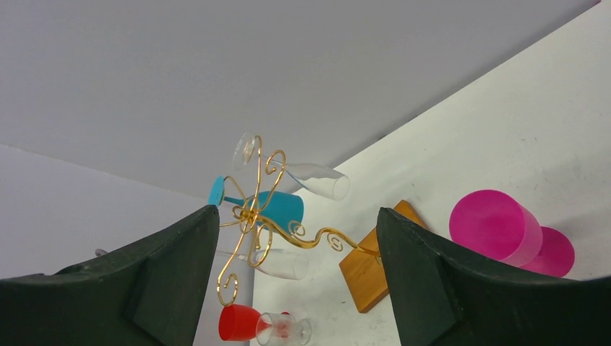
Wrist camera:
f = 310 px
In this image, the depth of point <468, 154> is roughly 0.571 m.
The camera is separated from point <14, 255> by 0.681 m.
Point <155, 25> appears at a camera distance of 0.521 m.
